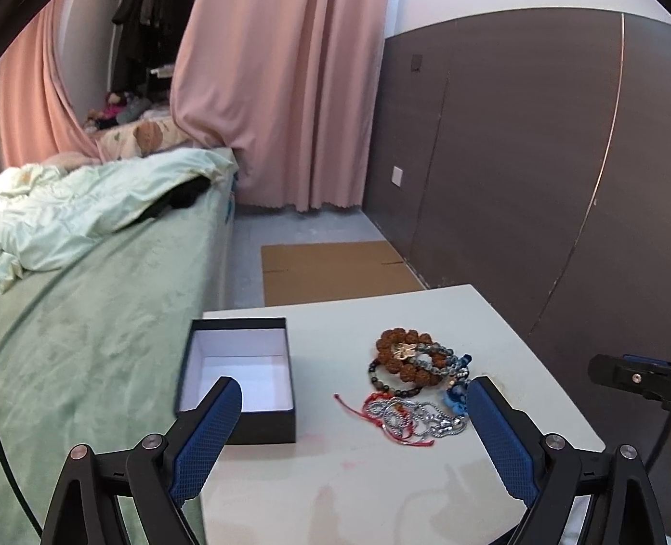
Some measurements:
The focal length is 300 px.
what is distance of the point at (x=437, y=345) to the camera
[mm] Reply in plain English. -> Roughly 332 millimetres from the viewpoint.
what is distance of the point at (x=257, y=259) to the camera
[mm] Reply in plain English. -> Roughly 1341 millimetres from the viewpoint.
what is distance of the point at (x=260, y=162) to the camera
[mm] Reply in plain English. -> Roughly 1534 millimetres from the viewpoint.
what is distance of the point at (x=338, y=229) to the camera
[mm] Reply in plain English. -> Roughly 1681 millimetres from the viewpoint.
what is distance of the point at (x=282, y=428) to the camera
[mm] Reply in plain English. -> Roughly 222 millimetres from the viewpoint.
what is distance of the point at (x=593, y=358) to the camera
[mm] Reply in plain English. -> Roughly 125 millimetres from the viewpoint.
